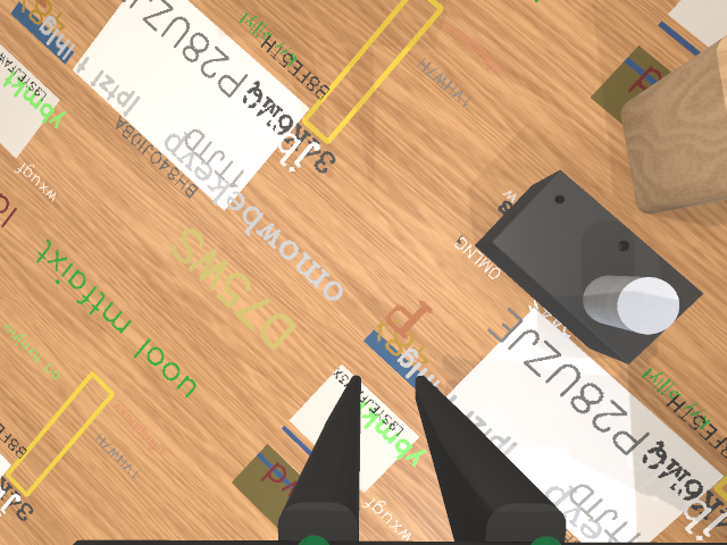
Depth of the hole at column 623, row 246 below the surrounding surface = 0.005m
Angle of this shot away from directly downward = 5°
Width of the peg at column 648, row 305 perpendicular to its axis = 0.027m
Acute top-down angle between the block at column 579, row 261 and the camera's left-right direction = 43°
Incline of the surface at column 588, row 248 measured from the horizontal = 0°
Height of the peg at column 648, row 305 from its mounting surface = 0.022m
